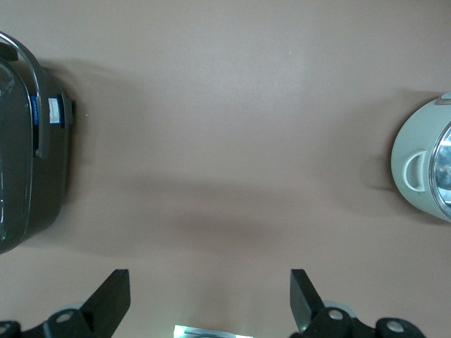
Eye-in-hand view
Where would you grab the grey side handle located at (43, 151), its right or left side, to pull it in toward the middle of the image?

Right.

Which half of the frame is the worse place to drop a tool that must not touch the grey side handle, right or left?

Left.

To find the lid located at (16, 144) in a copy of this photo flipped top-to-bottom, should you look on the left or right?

Left.

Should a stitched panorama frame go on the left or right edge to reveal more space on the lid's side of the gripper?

Left.

